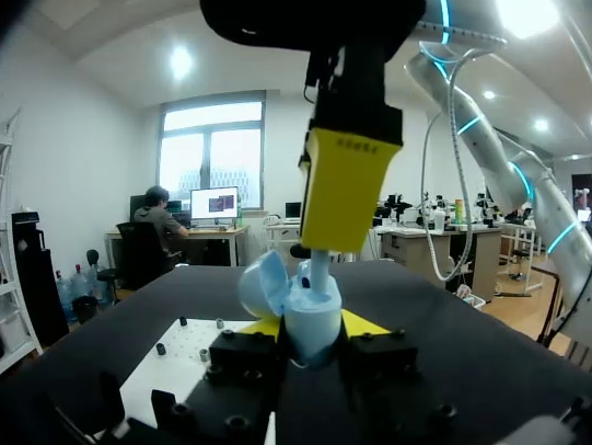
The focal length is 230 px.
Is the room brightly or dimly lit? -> Brightly lit
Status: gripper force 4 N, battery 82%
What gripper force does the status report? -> 4 N
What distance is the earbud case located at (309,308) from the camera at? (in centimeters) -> around 9 cm
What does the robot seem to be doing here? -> Handling a small pale-blue case
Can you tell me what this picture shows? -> A gripper with black fingers and a yellow part is working with a small pale-blue object over a dark table, in a bright room where a person sits at a computer.
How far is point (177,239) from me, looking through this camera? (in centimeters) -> around 199 cm
